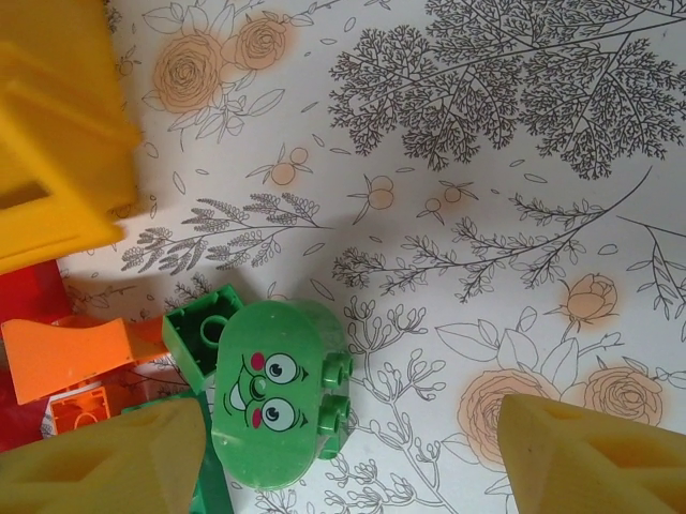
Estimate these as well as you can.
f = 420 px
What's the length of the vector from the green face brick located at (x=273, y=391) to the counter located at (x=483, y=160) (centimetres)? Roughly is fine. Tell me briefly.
Somewhere around 12 centimeters.
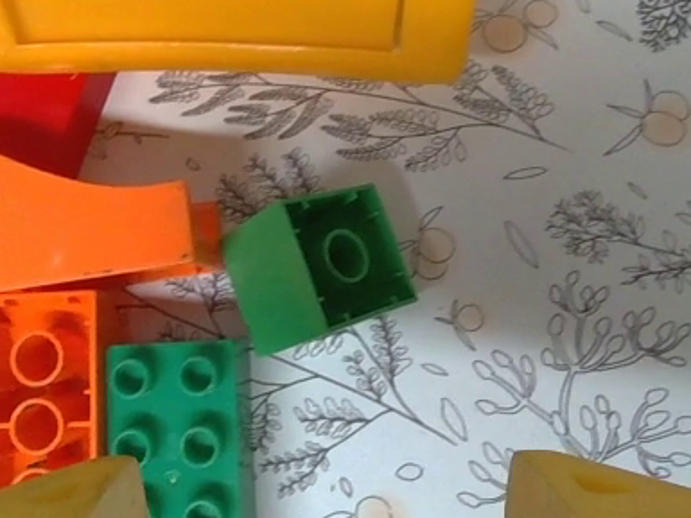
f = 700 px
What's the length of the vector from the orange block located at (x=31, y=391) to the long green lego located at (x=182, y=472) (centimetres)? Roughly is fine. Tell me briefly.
Somewhere around 4 centimeters.
